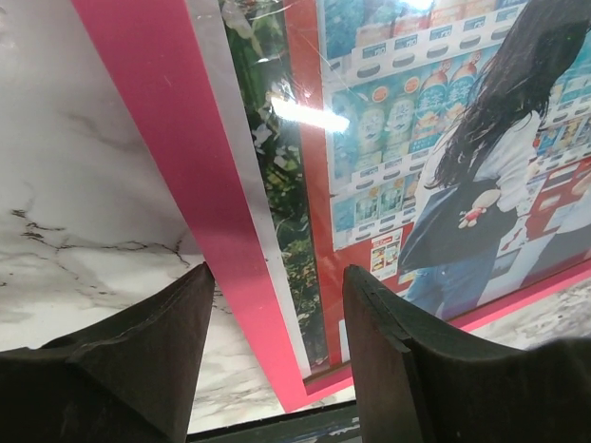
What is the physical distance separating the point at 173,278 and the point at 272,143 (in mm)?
80

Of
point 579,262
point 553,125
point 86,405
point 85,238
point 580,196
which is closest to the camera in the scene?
point 86,405

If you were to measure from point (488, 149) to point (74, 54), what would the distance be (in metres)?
0.159

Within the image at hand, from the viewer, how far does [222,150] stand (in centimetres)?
11.1

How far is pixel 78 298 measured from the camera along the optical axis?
0.149m

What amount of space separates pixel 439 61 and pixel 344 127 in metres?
0.038

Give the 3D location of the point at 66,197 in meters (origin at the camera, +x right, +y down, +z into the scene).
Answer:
(-0.073, -0.008, 0.117)

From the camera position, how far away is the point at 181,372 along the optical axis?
0.334ft

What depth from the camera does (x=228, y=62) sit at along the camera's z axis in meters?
0.097

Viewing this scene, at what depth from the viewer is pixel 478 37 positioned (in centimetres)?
12.1

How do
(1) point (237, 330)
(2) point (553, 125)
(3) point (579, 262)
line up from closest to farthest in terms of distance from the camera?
(2) point (553, 125), (1) point (237, 330), (3) point (579, 262)

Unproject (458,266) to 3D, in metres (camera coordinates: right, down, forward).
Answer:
(0.105, 0.029, 0.238)

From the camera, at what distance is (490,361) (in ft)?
0.137

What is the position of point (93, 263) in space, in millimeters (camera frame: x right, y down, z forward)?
(-76, 16, 140)

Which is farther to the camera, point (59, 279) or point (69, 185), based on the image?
point (59, 279)

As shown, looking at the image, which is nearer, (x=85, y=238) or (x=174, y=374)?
(x=174, y=374)

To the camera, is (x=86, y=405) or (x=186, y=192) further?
(x=186, y=192)

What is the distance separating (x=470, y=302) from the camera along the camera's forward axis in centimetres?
28.7

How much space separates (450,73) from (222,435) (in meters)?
0.349

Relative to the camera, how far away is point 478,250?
0.766ft

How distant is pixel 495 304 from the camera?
304mm

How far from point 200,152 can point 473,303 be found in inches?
10.31
